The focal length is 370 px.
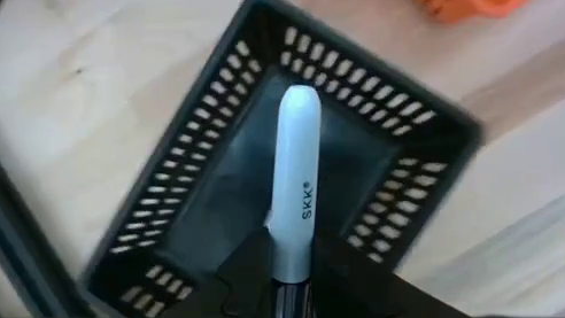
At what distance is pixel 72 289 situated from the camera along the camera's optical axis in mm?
206

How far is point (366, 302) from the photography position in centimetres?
6.4

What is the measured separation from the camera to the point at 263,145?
0.21 m

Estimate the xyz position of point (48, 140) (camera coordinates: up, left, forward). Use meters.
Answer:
(0.011, 0.139, 0.213)

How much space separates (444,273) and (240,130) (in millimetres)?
138

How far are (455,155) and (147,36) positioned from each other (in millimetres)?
172

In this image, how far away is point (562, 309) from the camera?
204mm

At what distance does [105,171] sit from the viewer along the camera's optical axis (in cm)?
21.2

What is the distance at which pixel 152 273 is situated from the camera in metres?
0.19

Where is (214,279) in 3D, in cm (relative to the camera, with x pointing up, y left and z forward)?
(-2.4, 1.3, 7.1)

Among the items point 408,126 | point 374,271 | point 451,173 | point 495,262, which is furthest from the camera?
point 495,262

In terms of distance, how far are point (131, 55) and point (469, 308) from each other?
0.777 feet

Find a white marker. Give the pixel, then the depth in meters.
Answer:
[293,189], 0.092 meters

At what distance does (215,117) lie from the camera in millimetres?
188

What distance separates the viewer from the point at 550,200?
20.5 cm

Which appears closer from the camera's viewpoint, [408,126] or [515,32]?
[408,126]

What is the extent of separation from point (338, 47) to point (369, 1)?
63 mm

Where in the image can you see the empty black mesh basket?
[187,235]

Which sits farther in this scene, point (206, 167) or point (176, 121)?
point (206, 167)
